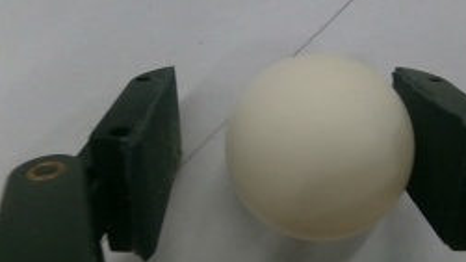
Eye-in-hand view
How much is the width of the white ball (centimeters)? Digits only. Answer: 3.6
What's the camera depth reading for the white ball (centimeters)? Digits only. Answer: 7.3
